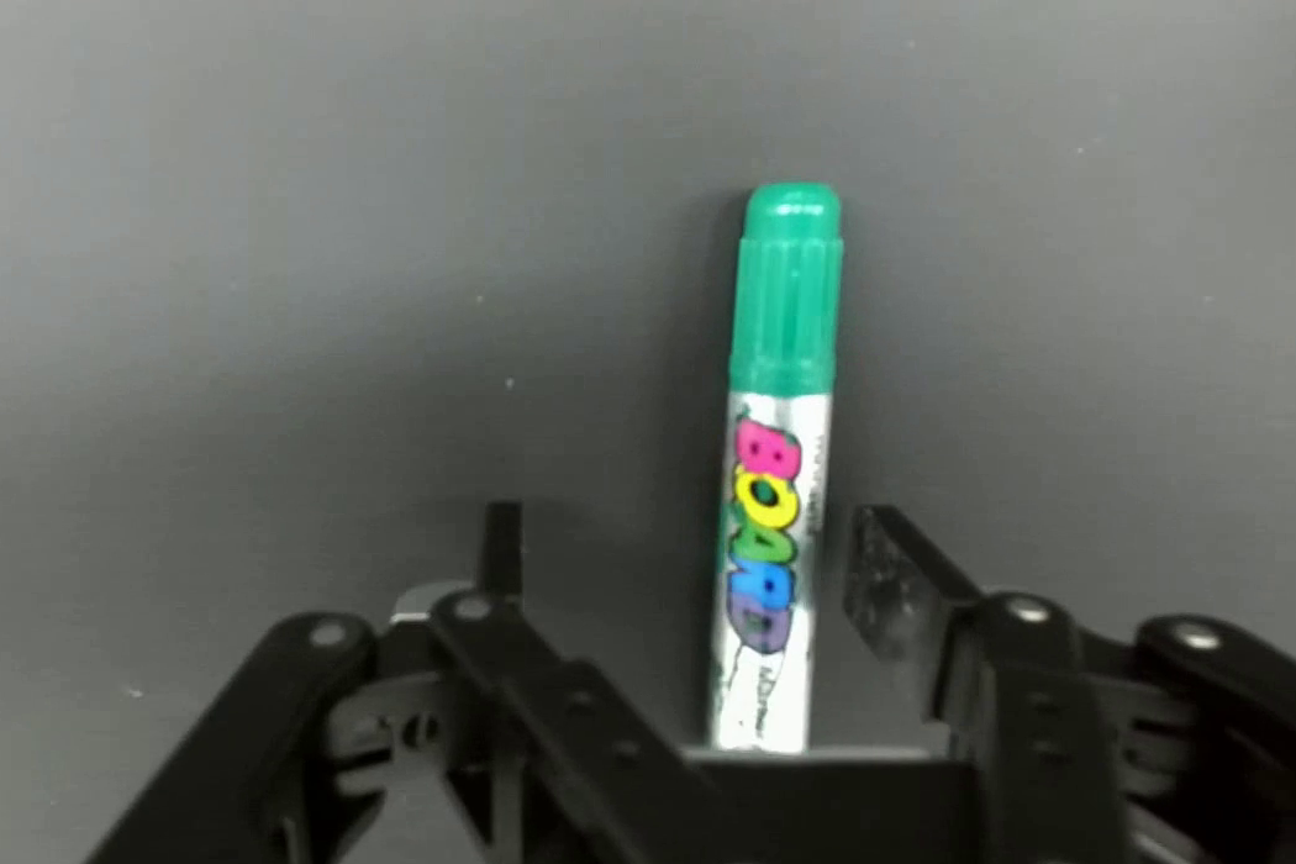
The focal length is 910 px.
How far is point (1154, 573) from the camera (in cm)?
17.9
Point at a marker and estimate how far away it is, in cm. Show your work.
Position in the image: (790, 248)
Opposite edges: (725, 463), (825, 470)
Size in pixels = √((825 - 725)² + (470 - 463)²) = 100 px
Physical size ≈ 1.7 cm
Depth = focal length · physical size / size in pixels = 910 · 1.7 / 100 = 15.5 cm
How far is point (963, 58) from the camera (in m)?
0.150
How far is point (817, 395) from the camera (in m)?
0.155
